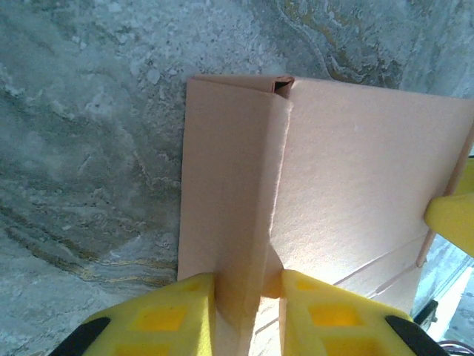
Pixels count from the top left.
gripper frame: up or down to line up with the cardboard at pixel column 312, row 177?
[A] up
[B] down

A

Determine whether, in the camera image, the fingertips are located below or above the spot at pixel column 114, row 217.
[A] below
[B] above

A

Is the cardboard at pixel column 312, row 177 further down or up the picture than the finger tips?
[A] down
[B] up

B

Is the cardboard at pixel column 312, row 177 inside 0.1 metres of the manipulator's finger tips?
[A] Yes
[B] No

A

